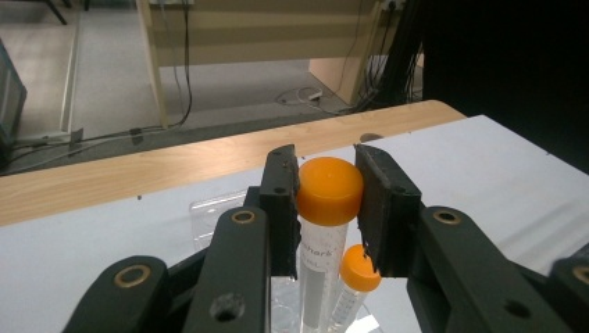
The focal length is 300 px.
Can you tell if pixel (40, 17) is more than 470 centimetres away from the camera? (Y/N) N
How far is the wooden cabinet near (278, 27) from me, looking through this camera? around 144.3 centimetres
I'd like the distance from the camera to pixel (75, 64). around 200.5 centimetres
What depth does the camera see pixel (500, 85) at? around 108.5 centimetres
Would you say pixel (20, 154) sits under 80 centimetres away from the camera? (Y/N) N
